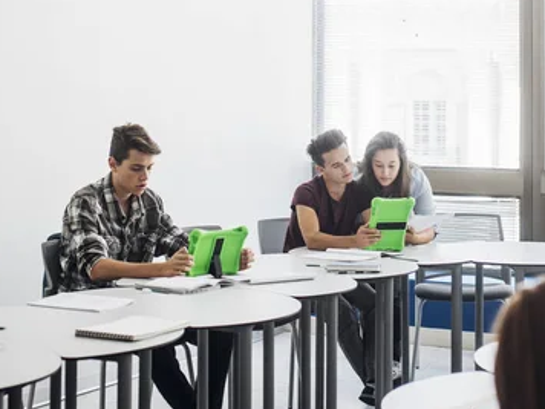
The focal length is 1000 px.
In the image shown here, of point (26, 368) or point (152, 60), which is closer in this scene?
point (26, 368)

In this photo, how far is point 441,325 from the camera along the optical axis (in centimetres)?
613

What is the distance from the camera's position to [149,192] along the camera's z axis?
4081 millimetres

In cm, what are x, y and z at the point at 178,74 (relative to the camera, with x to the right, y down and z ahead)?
(-51, -71, 545)

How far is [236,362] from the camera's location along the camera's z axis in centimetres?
319

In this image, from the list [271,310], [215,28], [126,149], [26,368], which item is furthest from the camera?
[215,28]

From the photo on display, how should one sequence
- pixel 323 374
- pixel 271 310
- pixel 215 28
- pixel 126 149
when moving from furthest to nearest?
pixel 215 28
pixel 323 374
pixel 126 149
pixel 271 310

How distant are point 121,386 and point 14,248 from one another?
1855mm

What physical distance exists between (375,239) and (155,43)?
5.55 ft

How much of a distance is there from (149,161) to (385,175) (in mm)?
1350

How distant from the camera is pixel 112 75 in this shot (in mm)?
4942

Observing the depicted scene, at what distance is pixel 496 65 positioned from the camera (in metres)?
6.14

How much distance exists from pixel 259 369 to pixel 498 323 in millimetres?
4317

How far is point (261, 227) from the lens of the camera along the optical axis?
5.17 meters

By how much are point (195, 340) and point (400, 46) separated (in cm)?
323

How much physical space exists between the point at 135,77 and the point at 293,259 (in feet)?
4.78

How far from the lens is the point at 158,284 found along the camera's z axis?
342 centimetres

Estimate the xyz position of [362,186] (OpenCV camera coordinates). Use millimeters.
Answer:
(430, -88, 4788)

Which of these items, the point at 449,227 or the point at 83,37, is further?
the point at 449,227

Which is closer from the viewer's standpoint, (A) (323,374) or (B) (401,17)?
(A) (323,374)

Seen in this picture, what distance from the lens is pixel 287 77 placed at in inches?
257

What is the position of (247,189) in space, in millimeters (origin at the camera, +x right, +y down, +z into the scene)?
(-154, -93, 6119)

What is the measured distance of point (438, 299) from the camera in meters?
5.08
